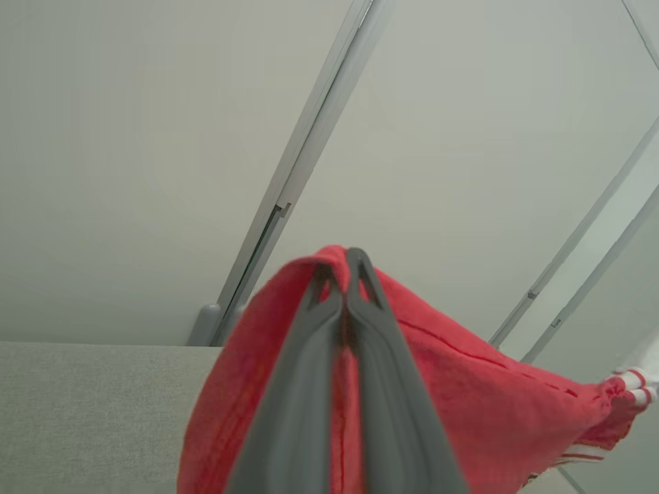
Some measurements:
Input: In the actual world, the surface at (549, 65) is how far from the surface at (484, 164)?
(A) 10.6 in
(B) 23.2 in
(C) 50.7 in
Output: A
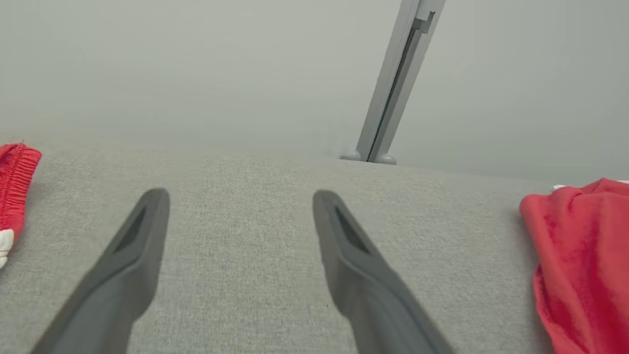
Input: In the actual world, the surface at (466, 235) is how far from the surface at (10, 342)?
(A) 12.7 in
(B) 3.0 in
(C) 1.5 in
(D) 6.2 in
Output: A
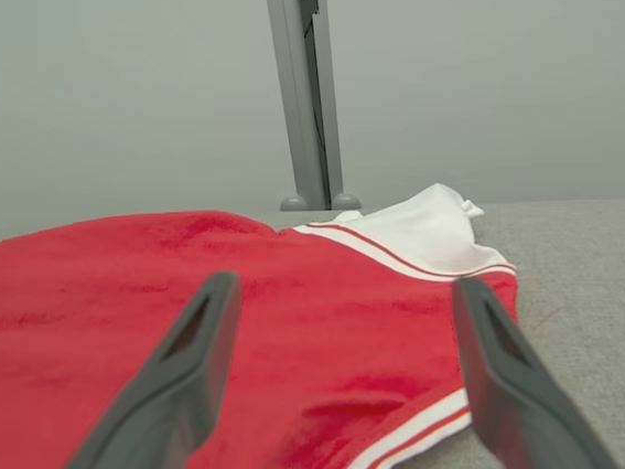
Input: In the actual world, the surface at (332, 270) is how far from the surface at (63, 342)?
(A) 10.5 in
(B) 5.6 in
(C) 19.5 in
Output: B
